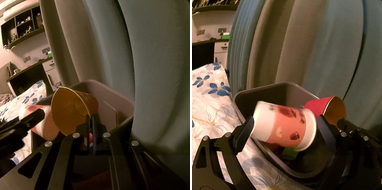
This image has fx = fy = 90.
By my estimate, the dark desk @ x=25, y=76 is 50.3 inches from the camera.
Between the point at x=82, y=113 and the bin @ x=121, y=102, the one that comes first in depth is the point at x=82, y=113.
The point at x=89, y=87 and the bin @ x=121, y=102 sit about 6.2 inches from each other.
From where the picture was taken, the point at x=103, y=30 is about 6.3 inches away.
Checking the point at x=81, y=127 against the point at x=129, y=83, the one with less depth is the point at x=81, y=127.
From the camera's viewpoint, the closer of the point at x=89, y=87 and the point at x=35, y=146 is the point at x=35, y=146.
The vector from the point at x=129, y=83 to the dark desk @ x=25, y=76 has a length of 69.6 inches.
The camera sees the point at x=128, y=71 at a depth of 6.7 inches.
